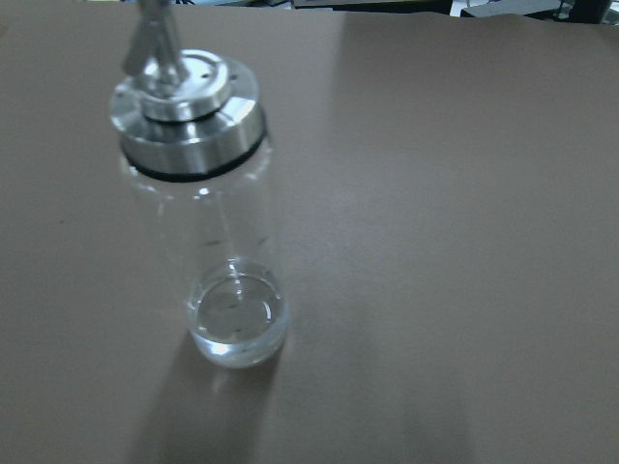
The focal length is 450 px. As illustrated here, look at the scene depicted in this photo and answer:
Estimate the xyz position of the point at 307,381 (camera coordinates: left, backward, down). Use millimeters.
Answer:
(2, -257, 87)

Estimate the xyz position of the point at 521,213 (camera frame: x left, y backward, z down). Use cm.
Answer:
(-15.9, -33.7, -1.3)

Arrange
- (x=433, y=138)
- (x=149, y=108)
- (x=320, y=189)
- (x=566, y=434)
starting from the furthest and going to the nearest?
(x=433, y=138), (x=320, y=189), (x=566, y=434), (x=149, y=108)

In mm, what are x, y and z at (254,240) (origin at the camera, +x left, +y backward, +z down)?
(24, -190, 4)

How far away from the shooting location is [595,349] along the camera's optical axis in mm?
270

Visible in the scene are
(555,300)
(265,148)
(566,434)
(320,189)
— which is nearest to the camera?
(265,148)

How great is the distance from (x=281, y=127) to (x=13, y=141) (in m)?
0.23

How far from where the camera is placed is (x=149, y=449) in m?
0.23

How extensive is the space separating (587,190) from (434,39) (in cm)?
24.3

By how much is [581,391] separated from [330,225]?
185mm

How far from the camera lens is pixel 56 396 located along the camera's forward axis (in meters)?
0.25

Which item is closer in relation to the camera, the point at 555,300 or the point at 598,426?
the point at 598,426

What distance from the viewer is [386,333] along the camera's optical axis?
27.5 cm

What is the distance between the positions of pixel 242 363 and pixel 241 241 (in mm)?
103

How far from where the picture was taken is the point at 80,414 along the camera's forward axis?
24.5cm

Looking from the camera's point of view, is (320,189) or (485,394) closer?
(485,394)

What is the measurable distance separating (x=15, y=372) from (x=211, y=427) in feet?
0.40

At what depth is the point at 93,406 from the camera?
0.812 feet

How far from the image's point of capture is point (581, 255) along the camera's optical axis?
1.028ft

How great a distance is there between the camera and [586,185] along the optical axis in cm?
35.6

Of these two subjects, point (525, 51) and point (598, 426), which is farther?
point (525, 51)

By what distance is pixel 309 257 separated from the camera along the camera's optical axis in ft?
1.02

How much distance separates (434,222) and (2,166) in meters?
0.35
